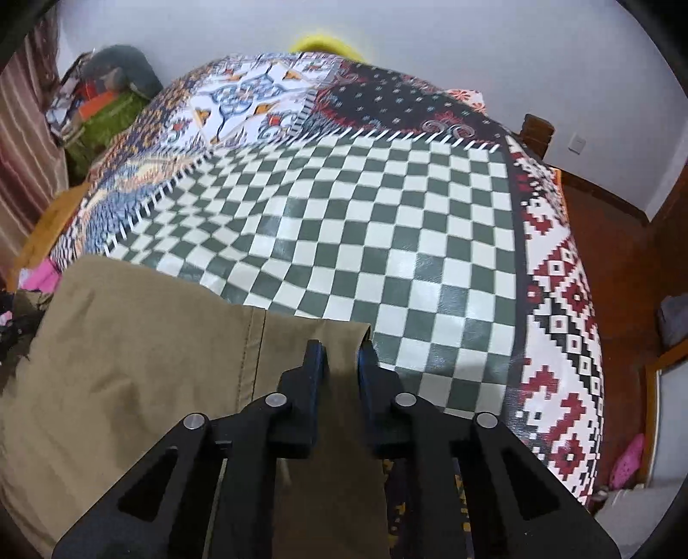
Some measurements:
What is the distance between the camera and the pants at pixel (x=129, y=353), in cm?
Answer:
9.7 cm
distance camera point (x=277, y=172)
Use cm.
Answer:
19.2 cm
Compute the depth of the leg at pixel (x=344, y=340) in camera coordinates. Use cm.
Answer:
11.4 cm
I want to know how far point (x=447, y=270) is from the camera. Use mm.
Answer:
131 mm
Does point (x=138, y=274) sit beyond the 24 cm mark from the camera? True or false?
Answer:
false
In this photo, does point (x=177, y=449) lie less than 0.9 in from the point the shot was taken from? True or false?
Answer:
false
